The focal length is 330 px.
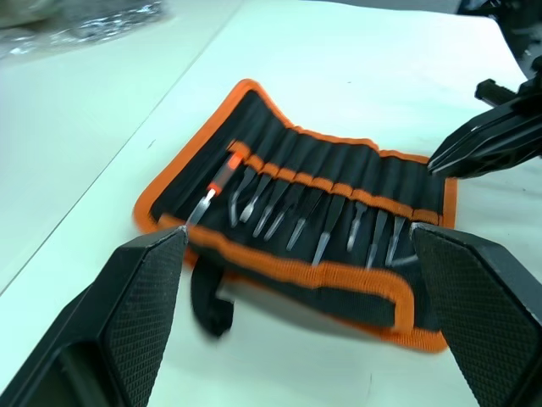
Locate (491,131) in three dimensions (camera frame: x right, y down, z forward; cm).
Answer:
(12.4, -4.0, 18.6)

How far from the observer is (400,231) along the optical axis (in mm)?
234

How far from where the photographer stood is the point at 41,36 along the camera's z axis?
17.22 inches

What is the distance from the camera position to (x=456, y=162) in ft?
0.63

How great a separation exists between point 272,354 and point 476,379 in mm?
127

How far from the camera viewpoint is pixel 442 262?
0.09 meters

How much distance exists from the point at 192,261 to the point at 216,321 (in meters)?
0.04

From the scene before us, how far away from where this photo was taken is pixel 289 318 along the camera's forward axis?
0.20 meters

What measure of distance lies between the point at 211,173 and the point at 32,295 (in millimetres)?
140

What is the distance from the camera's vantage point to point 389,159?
0.28 meters

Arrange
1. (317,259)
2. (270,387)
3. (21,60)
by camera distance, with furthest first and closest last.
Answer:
(21,60) > (317,259) > (270,387)

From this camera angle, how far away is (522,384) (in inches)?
2.32

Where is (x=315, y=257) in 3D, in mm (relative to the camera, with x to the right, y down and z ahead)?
(29, 35, 216)

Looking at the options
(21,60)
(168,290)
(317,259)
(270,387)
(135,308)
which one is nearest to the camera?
(135,308)

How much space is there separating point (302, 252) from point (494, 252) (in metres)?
0.15

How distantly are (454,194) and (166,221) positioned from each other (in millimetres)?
214

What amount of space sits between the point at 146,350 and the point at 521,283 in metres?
0.08

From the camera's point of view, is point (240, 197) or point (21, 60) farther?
point (21, 60)

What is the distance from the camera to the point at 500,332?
6.4cm

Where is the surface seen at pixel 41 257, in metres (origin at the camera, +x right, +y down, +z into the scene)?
(-0.159, 0.038, 0.230)

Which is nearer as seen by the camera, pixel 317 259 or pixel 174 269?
pixel 174 269

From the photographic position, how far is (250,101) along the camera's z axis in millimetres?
297

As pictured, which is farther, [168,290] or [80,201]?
[80,201]
